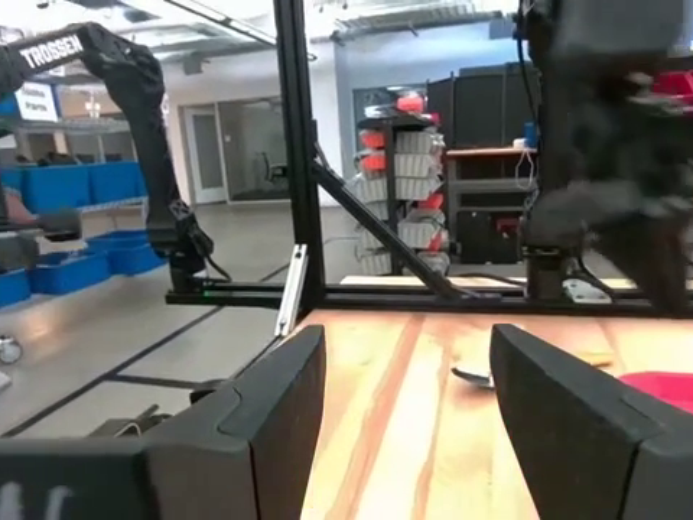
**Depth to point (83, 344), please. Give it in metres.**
It's 2.86 m away.

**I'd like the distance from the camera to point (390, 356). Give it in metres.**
That's 0.56 m.

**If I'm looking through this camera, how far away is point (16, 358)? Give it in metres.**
It's 2.67 m away.

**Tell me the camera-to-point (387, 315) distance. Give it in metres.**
Somewhere near 0.69 m.

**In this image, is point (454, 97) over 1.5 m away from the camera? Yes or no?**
Yes.

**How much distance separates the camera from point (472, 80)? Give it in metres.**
Point (472, 80) sits about 3.34 m away.

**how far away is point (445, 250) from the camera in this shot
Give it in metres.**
3.34 m from the camera.

